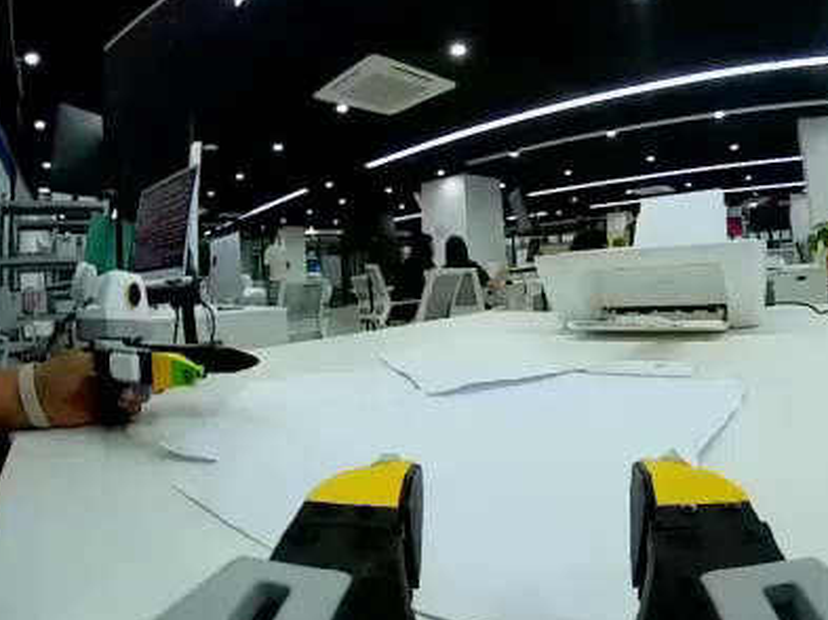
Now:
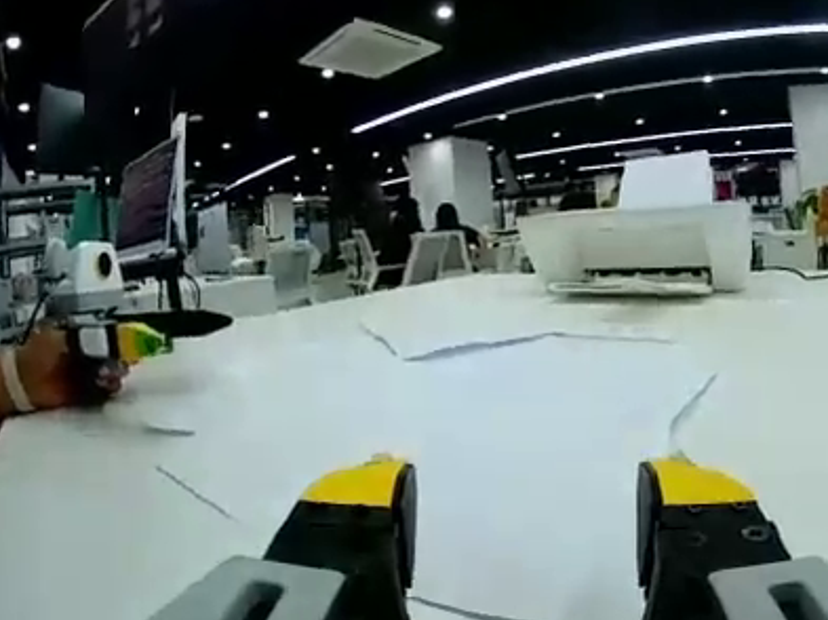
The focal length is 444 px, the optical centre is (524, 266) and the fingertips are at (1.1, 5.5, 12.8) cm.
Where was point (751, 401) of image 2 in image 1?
[771, 432]
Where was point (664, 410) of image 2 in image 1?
[690, 445]
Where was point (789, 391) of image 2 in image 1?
[807, 421]
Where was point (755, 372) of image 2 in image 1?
[773, 404]
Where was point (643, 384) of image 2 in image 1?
[662, 418]
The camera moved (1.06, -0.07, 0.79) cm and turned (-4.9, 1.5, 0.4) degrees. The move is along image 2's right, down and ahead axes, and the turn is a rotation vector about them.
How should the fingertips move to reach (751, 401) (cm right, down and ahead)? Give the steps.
Same point in image 1: (771, 432)
Lens distortion: too large to triangulate
Estimated depth ≈ 25.4 cm
Right of the camera ≈ 14.9 cm
Down from the camera ≈ 8.9 cm
From the fingertips = (right, down, depth) − fingertips = (14.9, 8.9, 25.4) − (1.1, 5.5, 12.8) = (13.8, 3.4, 12.6) cm
Between the fingers? no
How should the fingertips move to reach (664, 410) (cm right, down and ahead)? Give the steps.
Same point in image 1: (690, 445)
Lens distortion: too large to triangulate
Estimated depth ≈ 26.4 cm
Right of the camera ≈ 9.0 cm
Down from the camera ≈ 9.2 cm
From the fingertips = (right, down, depth) − fingertips = (9.0, 9.2, 26.4) − (1.1, 5.5, 12.8) = (7.9, 3.7, 13.6) cm
Between the fingers? no
